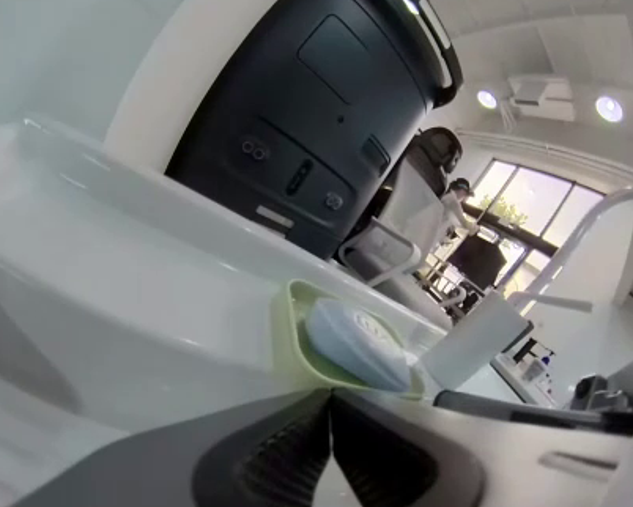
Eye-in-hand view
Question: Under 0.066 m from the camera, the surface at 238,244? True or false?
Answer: false

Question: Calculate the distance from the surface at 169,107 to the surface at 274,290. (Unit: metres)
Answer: 0.245 m

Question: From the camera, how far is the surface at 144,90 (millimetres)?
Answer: 151 mm

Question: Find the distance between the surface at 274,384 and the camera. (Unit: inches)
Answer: 4.5 in

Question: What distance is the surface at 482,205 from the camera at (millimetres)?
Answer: 5421 mm

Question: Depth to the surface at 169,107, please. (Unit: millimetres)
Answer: 227 mm

